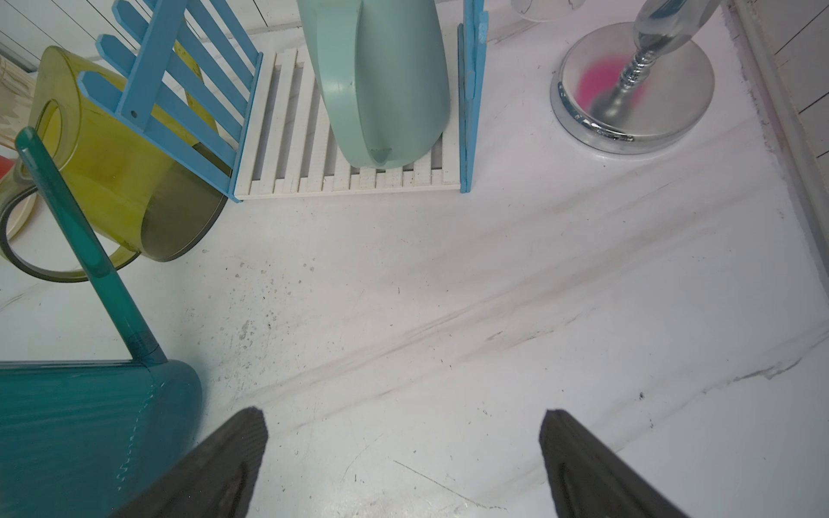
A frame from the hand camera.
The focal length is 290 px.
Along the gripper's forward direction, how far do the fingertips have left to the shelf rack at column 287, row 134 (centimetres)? 34.0cm
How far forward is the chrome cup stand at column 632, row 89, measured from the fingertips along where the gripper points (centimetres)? 27.6cm
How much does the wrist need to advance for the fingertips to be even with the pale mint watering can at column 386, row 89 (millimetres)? 195mm
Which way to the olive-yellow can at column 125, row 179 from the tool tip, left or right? left
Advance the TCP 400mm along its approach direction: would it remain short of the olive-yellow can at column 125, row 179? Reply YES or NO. NO
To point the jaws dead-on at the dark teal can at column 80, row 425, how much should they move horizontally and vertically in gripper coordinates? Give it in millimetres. left: 236mm, then down: 106mm
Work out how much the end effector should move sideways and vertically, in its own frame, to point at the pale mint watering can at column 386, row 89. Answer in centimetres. left: 1.8cm, then up: 9.7cm
